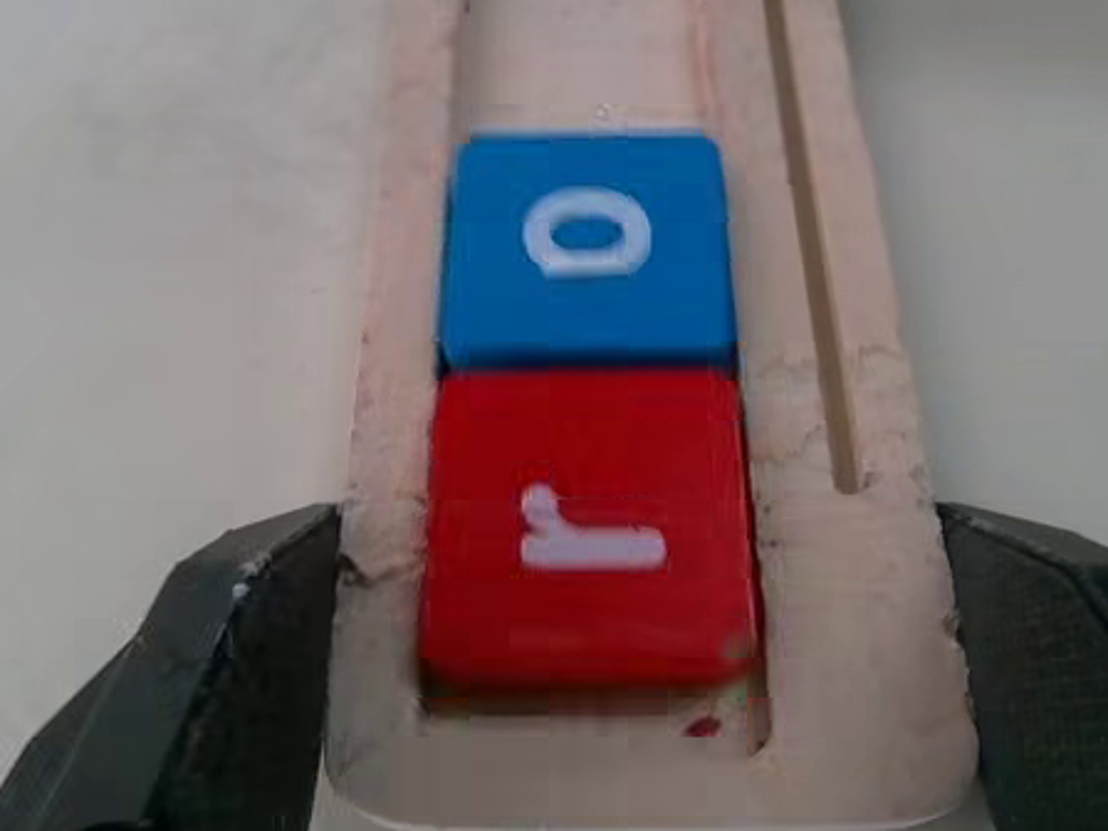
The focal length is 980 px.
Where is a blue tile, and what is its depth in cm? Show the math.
Pixel: (589, 238)
Edge pixels: (446, 251), (728, 251)
Apparent span = 728 - 446 = 282 px
True span ≈ 3.0 cm
Distance from the camera = focal length · true span / apparent span = 980 · 3.0 / 282 = 10.4 cm
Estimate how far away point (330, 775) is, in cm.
9.3
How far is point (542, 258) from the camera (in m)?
0.105
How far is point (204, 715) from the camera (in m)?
0.064
